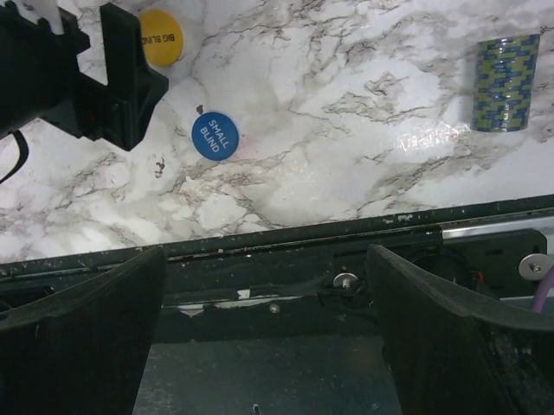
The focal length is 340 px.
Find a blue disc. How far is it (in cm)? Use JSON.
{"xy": [214, 130], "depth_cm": 33.7}
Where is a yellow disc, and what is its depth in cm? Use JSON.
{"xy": [162, 35], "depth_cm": 31.2}
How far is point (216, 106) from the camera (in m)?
0.332
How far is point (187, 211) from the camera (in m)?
0.387
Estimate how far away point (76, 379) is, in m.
0.082
